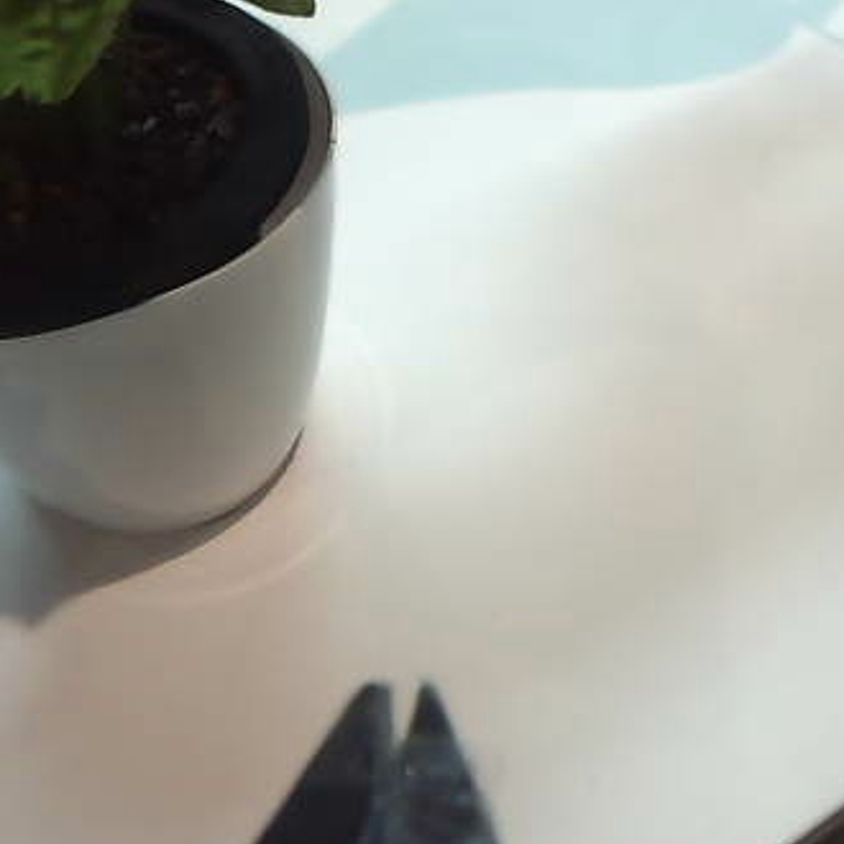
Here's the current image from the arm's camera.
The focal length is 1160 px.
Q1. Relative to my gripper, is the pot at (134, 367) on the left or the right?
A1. left

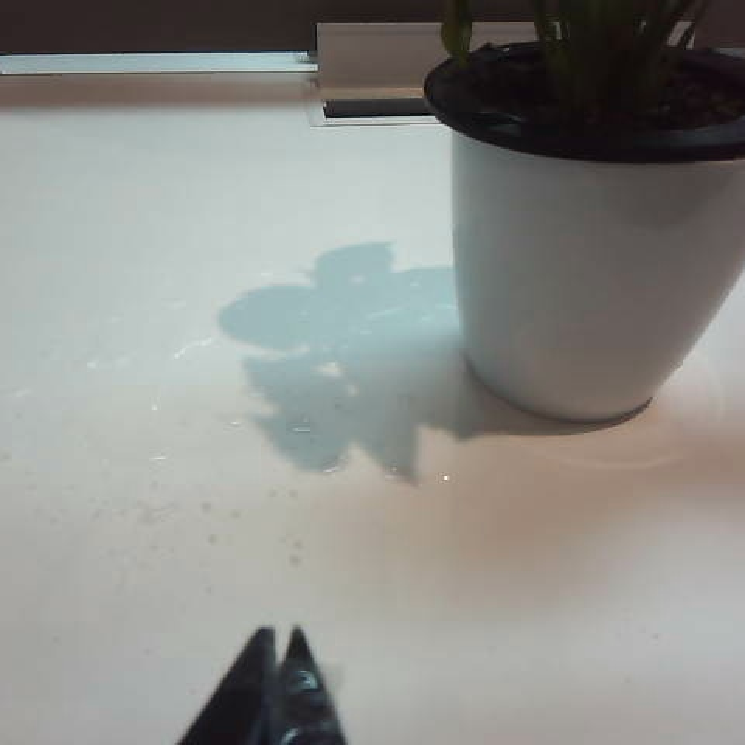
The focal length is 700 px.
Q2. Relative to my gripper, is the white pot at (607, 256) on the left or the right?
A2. right

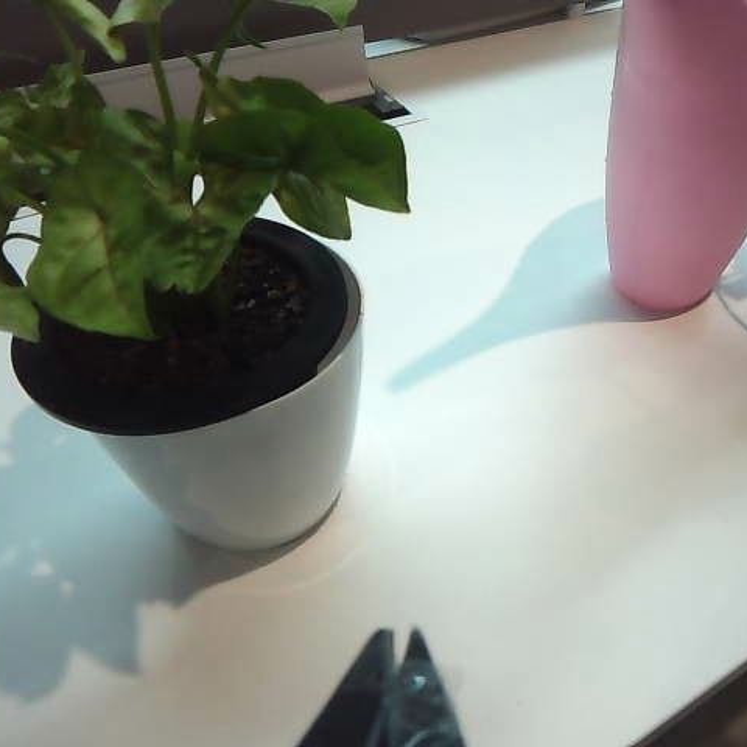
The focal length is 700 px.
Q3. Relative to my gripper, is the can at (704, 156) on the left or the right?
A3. right

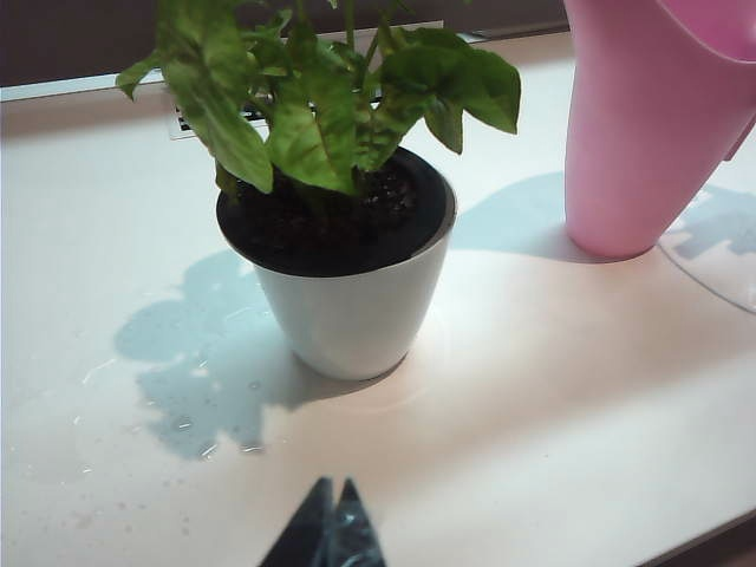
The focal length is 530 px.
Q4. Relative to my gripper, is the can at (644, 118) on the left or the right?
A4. right

